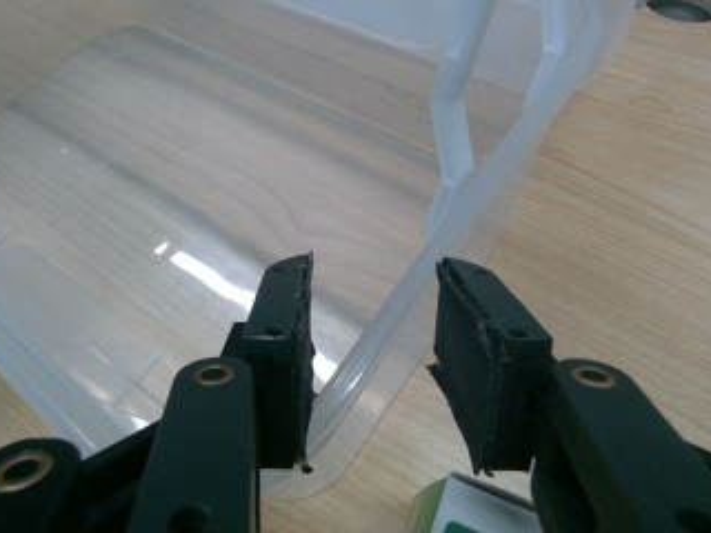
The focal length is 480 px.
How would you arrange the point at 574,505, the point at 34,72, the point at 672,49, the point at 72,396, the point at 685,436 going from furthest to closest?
the point at 34,72, the point at 672,49, the point at 72,396, the point at 685,436, the point at 574,505

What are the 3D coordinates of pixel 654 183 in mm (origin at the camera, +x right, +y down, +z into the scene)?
(142, -40, 235)

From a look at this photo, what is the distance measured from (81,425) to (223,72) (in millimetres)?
219

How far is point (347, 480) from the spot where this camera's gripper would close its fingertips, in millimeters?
98

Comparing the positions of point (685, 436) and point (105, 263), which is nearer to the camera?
point (685, 436)

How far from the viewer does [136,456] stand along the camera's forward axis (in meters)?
0.064

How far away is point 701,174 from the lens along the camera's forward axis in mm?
236

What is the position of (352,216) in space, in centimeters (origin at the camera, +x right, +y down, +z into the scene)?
(-0.2, -2.5, 23.8)

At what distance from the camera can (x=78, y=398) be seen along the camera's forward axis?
200 millimetres

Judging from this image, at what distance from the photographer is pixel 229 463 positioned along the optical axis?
0.174ft

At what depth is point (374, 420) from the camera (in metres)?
0.187

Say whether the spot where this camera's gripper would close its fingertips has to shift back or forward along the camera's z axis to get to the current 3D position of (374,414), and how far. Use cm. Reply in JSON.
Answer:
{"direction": "forward", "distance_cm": 7.5}

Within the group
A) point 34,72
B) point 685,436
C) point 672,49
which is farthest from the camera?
point 34,72

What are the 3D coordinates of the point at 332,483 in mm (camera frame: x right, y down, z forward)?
(-9, 80, 177)

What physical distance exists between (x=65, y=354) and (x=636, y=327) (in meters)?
0.245

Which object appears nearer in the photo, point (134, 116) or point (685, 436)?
point (685, 436)

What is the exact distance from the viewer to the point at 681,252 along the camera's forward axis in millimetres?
216

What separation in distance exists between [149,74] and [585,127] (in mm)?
263

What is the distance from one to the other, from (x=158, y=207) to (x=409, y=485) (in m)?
0.181

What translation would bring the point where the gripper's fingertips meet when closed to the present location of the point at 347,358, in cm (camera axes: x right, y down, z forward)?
(-0.7, 3.1, 8.2)

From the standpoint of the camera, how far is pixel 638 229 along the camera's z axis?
223 mm

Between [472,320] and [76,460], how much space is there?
2.39 inches

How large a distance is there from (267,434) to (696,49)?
1.066 feet

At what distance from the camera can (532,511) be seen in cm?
7.2

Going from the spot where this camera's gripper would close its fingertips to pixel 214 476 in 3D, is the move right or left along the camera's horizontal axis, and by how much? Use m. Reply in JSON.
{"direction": "left", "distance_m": 0.019}

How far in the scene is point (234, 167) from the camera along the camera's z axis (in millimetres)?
259
